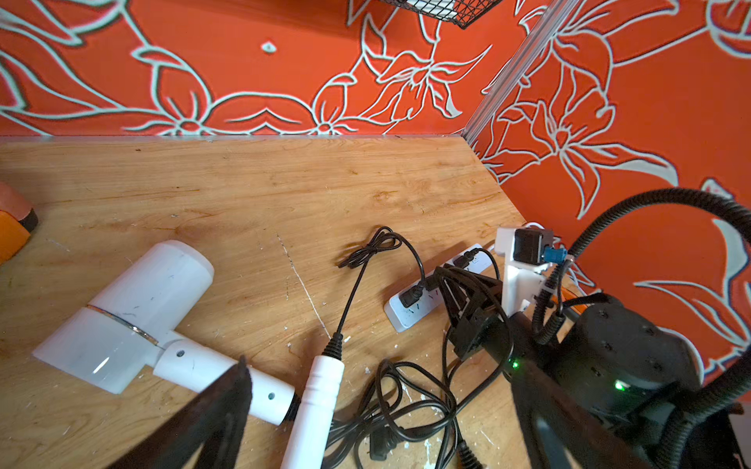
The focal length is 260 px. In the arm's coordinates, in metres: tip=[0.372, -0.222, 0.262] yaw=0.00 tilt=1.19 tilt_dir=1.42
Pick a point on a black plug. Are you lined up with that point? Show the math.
Black plug: pixel (384, 440)
Spot straight below the gripper: (300, 424)
Gap right in the image ≈ 0.092 m
Gap up in the image ≈ -0.008 m
Image right, in the arm's axes = (cos(yaw), sin(yaw)) = (cos(0.00), sin(0.00)) = (1.000, 0.000)
Image up, in the arm's axes = (-sin(yaw), cos(yaw)) = (0.000, 1.000)
Move = gap right × image right + gap up × image up = 0.092 × (1.000, 0.000) + (-0.008) × (0.000, 1.000) = (0.092, -0.008) m
New position = tip + move = (0.372, -0.222) + (0.092, -0.008) = (0.464, -0.230) m
Distance to move = √(0.092² + (-0.008)²) = 0.092 m
Lined up (within 0.02 m)? 0.092 ≥ 0.02, so no
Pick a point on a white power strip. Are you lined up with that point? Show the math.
White power strip: pixel (403, 316)
Spot straight below the gripper: (300, 424)
Gap right in the image ≈ 0.117 m
Gap up in the image ≈ 0.117 m
Image right, in the arm's axes = (cos(yaw), sin(yaw)) = (cos(0.00), sin(0.00)) = (1.000, 0.000)
Image up, in the arm's axes = (-sin(yaw), cos(yaw)) = (0.000, 1.000)
Move = gap right × image right + gap up × image up = 0.117 × (1.000, 0.000) + 0.117 × (0.000, 1.000) = (0.117, 0.117) m
New position = tip + move = (0.372, -0.222) + (0.117, 0.117) = (0.489, -0.105) m
Distance to move = √(0.117² + 0.117²) = 0.165 m
Lined up (within 0.02 m)? 0.165 ≥ 0.02, so no
